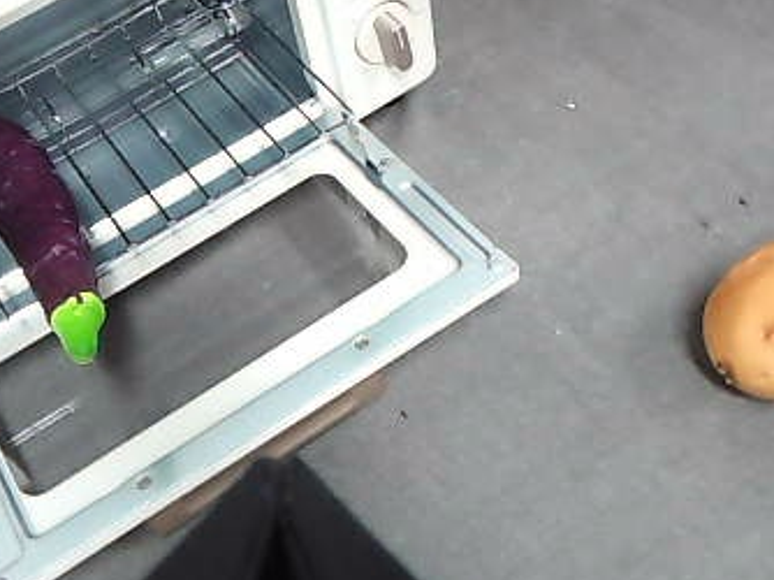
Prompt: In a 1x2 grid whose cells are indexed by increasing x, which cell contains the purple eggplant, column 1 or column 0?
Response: column 0

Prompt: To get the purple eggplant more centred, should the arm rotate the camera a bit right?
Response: no

